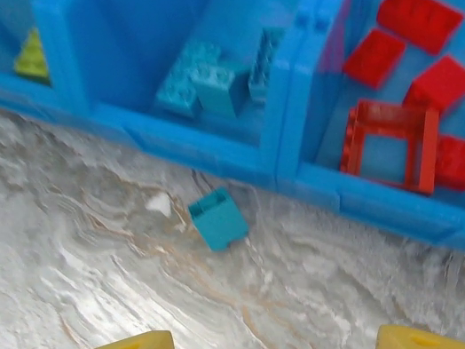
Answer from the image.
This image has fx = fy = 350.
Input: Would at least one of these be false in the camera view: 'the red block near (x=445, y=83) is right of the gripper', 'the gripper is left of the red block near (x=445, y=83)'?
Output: no
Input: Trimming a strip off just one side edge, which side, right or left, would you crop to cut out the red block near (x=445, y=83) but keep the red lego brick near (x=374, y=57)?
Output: right
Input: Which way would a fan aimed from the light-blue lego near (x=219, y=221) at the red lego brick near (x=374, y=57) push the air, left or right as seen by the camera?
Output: right
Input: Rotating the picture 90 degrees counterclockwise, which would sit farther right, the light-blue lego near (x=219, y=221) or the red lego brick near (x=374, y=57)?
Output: the light-blue lego
